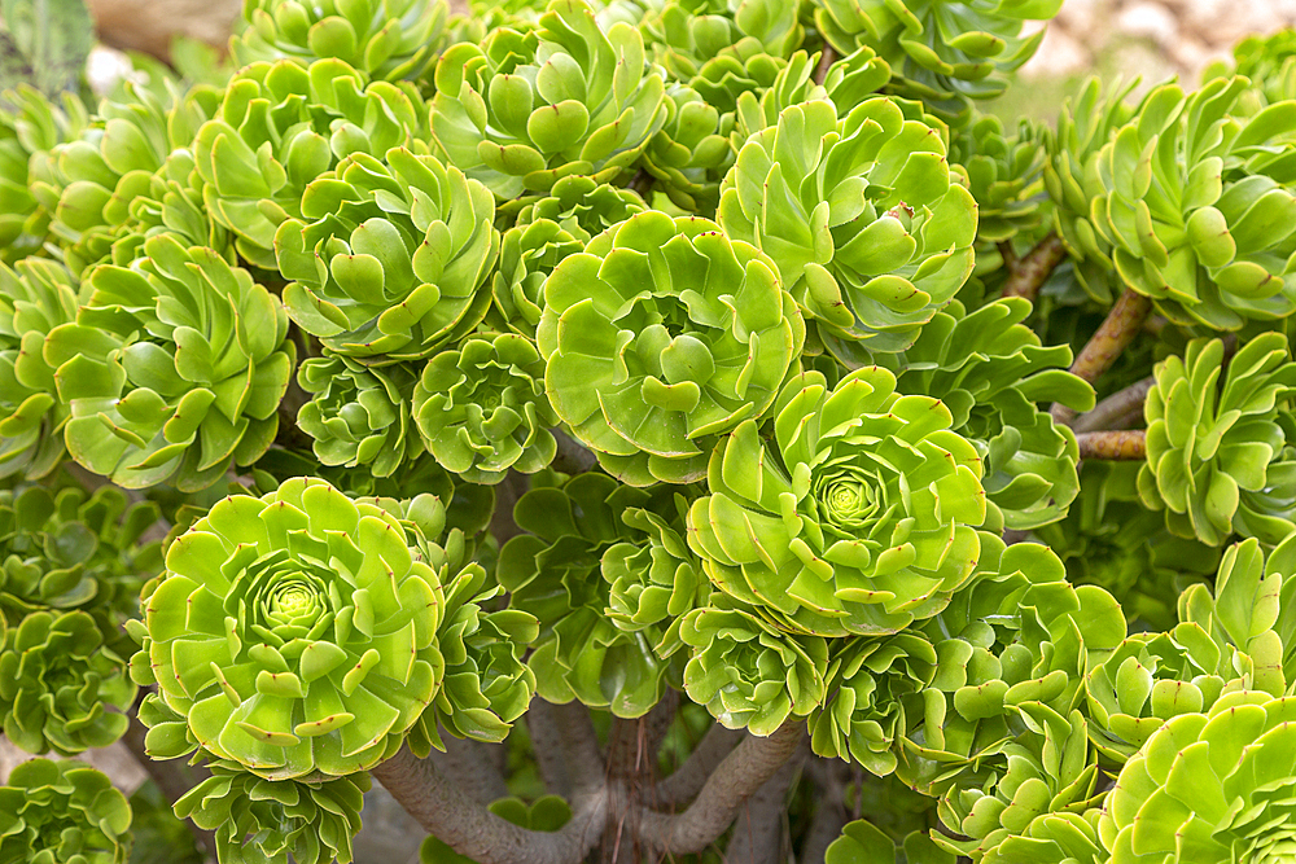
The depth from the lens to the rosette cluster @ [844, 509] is 703 millimetres.
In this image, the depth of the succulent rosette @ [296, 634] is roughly 693 millimetres.
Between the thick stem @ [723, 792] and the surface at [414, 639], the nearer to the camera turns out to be the surface at [414, 639].
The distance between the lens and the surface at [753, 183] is 755 millimetres.
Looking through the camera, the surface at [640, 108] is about 826 millimetres away.
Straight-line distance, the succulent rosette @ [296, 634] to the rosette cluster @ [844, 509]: 291 millimetres.
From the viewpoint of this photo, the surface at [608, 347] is 732 millimetres away.
